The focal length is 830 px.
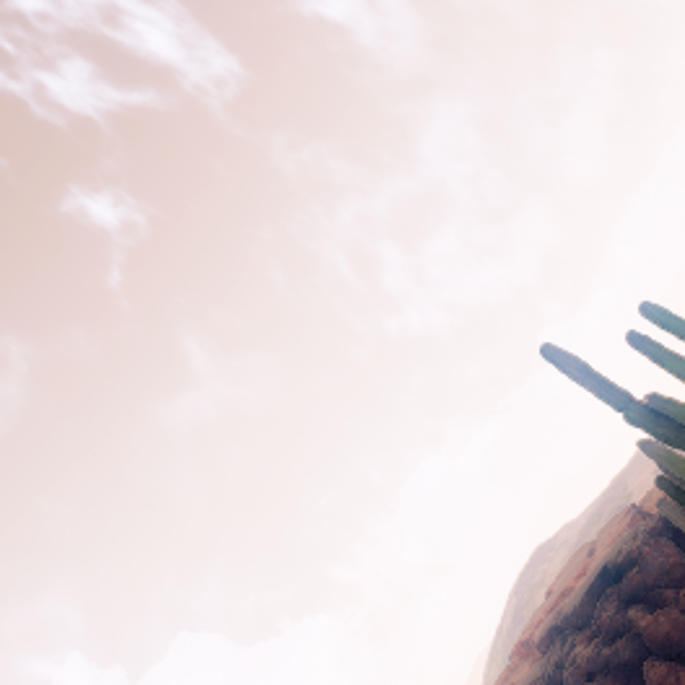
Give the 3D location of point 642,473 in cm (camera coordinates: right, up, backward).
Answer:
(2969, -1217, -7940)

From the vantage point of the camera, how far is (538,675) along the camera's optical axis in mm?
21433

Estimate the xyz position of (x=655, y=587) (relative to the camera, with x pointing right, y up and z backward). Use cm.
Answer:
(719, -535, -1874)

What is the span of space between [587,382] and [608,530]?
1692 cm

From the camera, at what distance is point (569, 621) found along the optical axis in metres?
20.9

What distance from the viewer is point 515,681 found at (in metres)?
23.4

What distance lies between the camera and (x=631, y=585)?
19226 mm

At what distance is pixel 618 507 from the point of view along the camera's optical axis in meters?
78.3

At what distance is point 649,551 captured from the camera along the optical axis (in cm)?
1889

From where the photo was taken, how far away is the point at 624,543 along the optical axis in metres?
20.4

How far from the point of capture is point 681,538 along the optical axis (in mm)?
19176

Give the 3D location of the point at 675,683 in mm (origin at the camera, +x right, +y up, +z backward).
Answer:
(6852, -6670, -16957)

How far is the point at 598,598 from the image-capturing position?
2028 centimetres
